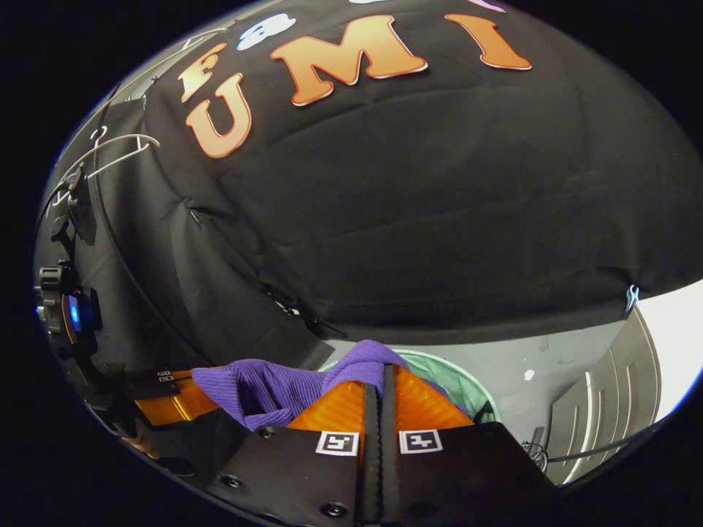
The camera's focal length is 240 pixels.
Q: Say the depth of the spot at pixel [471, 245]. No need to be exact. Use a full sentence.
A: The range from the camera to the spot at pixel [471, 245] is 61cm.
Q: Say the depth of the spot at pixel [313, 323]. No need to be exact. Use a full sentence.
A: The range from the camera to the spot at pixel [313, 323] is 104cm.
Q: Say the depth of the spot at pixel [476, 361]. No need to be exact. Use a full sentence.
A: The range from the camera to the spot at pixel [476, 361] is 80cm.
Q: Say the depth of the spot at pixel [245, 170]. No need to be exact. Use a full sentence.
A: The range from the camera to the spot at pixel [245, 170] is 65cm.
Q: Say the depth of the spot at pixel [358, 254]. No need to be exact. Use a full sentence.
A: The range from the camera to the spot at pixel [358, 254] is 74cm.
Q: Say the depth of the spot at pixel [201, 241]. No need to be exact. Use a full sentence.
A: The range from the camera to the spot at pixel [201, 241] is 75cm.
